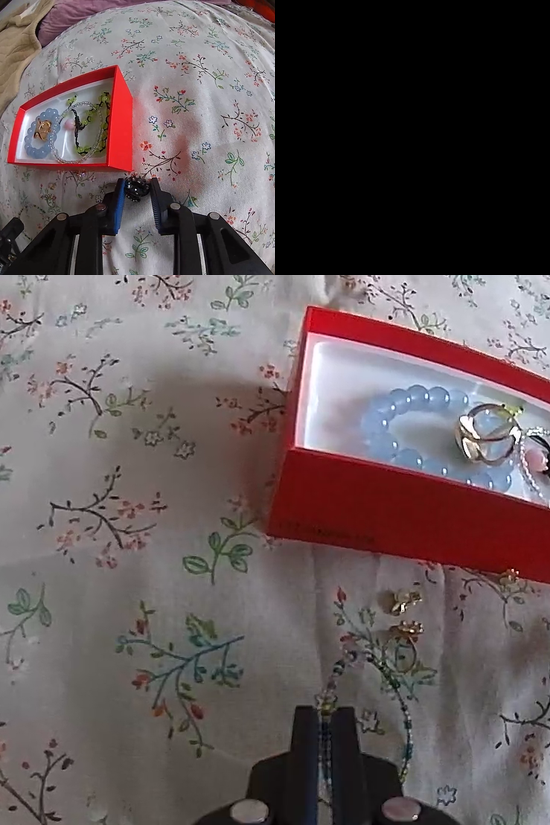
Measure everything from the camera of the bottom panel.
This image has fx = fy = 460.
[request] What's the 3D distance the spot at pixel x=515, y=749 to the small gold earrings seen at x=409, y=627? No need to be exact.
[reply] 3 inches.
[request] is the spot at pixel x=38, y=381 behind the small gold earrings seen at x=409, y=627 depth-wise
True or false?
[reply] True.
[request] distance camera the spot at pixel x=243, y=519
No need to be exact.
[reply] 8 inches.
